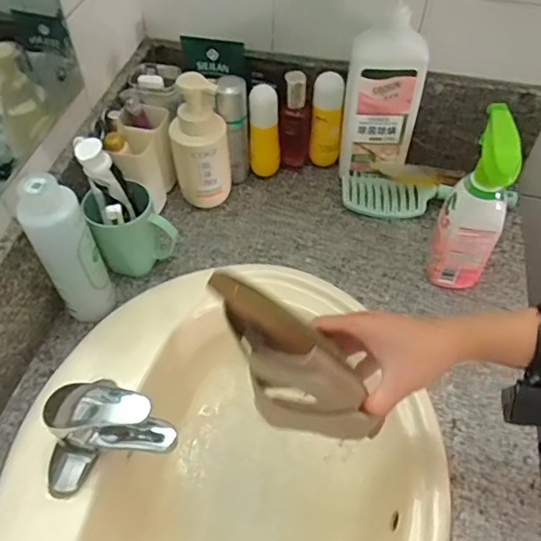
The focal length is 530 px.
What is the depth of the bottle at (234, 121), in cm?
76.8
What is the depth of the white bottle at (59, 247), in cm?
61.0
